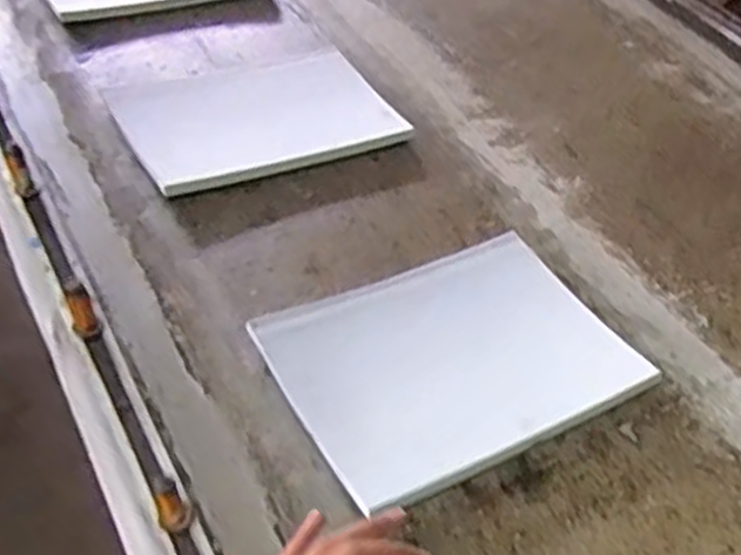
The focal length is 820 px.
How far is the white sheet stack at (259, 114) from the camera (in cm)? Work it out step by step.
Opposite edges: (128, 145), (380, 97)
Physical span ≈ 27.5 cm
Span in the image = √((380 − 128)² + (145 − 97)²) = 257 px
Distance = focal length × physical span / span in the image = 820 × 27.5 / 257 = 87.7 cm
